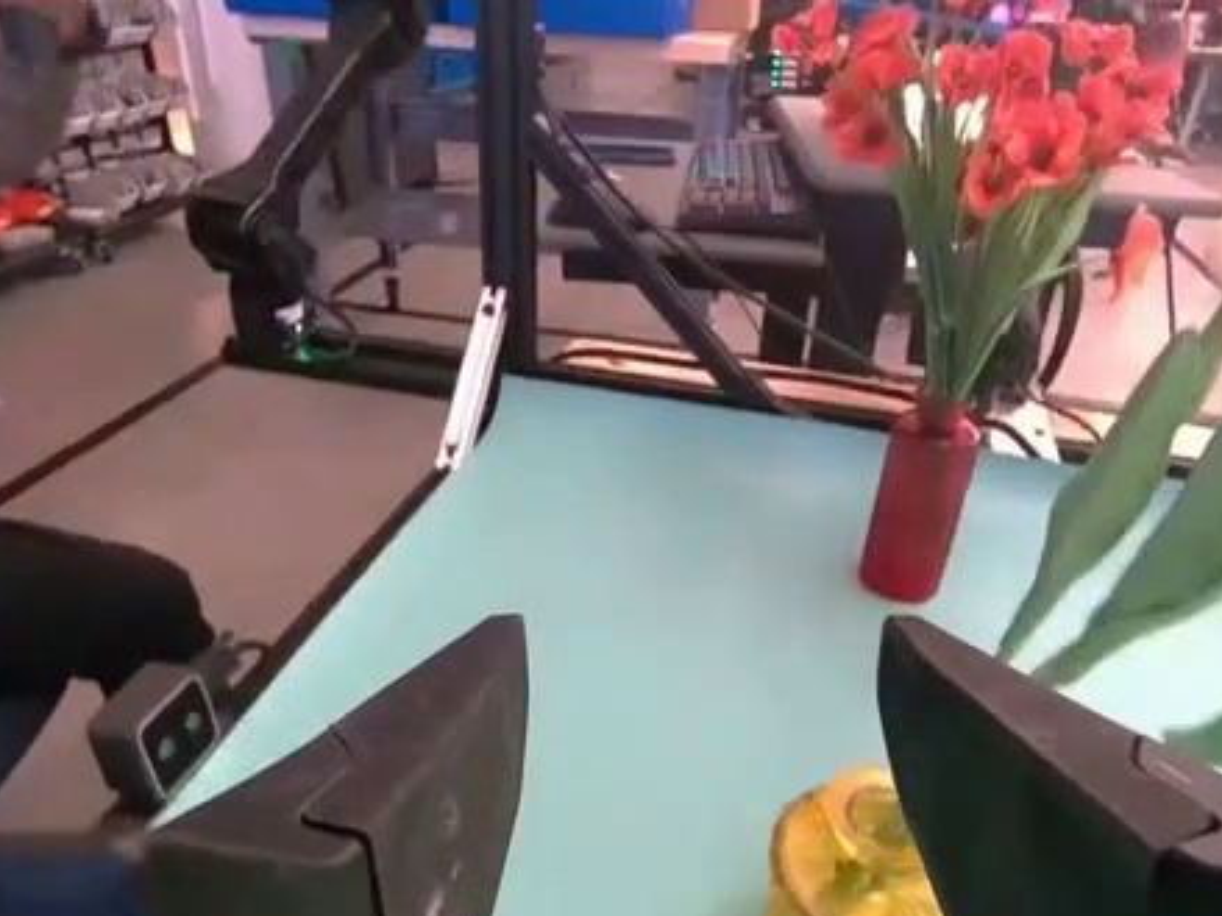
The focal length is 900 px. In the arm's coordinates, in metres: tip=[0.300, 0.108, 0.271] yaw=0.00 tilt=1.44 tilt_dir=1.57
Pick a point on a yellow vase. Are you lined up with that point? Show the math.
Yellow vase: at (853, 892)
Going straight down, the gripper lands: below the picture
Offset right in the picture ≈ 0.071 m
Offset up in the picture ≈ 0.121 m
Picture right, in the arm's axes = (cos(yaw), sin(yaw)) = (cos(0.00), sin(0.00)) = (1.000, 0.000)
Picture up, in the arm's axes = (-sin(yaw), cos(yaw)) = (0.000, 1.000)
Move = offset right × picture right + offset up × picture up = 0.071 × (1.000, 0.000) + 0.121 × (0.000, 1.000) = (0.071, 0.121) m
Goal = tip + move = (0.300, 0.108) + (0.071, 0.121) = (0.371, 0.229) m
Distance to move = √(0.071² + 0.121²) = 0.140 m
Lined up (within 0.02 m)? 0.140 ≥ 0.02, so no
